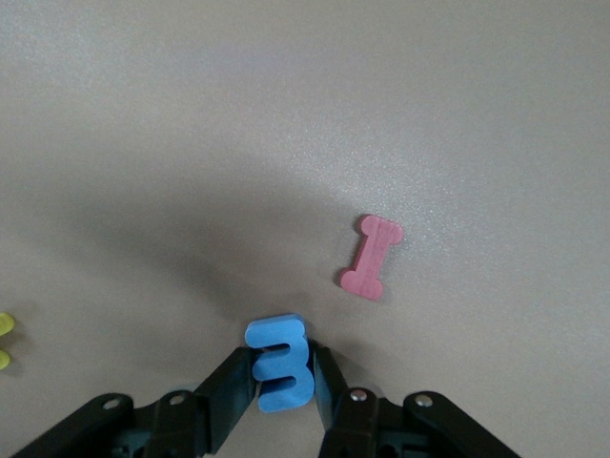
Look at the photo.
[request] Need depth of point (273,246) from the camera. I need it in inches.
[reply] 5.9
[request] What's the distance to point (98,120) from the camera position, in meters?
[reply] 0.144
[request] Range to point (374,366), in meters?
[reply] 0.154
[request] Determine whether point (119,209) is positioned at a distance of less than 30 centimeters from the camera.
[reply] Yep.
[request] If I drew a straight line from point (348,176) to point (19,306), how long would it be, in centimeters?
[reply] 14.4
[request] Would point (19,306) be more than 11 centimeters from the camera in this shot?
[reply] Yep.
